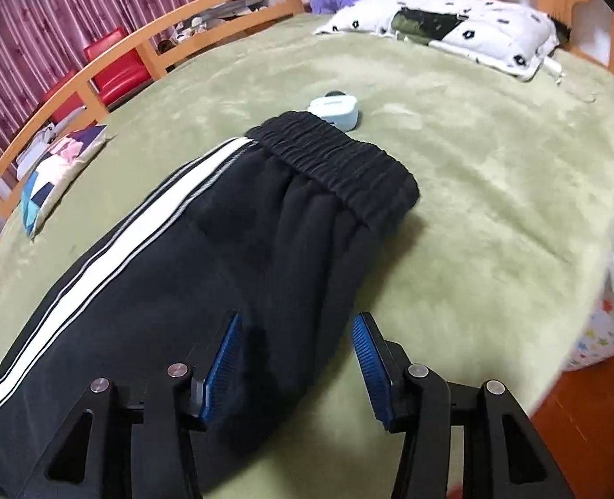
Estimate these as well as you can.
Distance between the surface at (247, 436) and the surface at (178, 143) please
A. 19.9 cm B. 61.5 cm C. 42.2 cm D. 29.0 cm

C

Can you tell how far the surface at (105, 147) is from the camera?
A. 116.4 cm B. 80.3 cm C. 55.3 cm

C

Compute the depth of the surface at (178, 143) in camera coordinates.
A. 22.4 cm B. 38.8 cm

B

